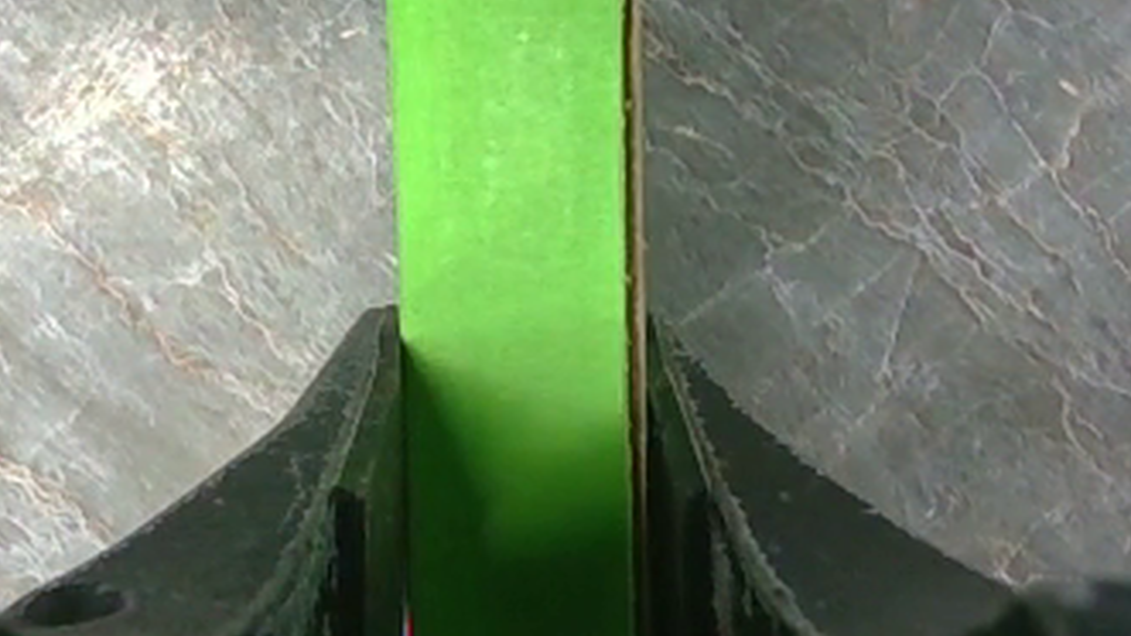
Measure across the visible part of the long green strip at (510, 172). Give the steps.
Real size ≈ 2.2 cm
Edges: (397, 175), (625, 169)
Size in pixels = √((625 − 397)² + (175 − 169)²) = 228 px
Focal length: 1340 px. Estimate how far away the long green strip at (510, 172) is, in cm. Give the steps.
Depth = focal length × real size ÷ size in pixels = 1340 × 2.2 ÷ 228 = 12.9 cm
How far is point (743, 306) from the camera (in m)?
0.205
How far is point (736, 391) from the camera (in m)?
0.205
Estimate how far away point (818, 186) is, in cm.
20.5
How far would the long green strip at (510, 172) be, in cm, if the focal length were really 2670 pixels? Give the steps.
Depth = focal length × real size ÷ size in pixels = 2670 × 2.2 ÷ 228 = 25.8 cm
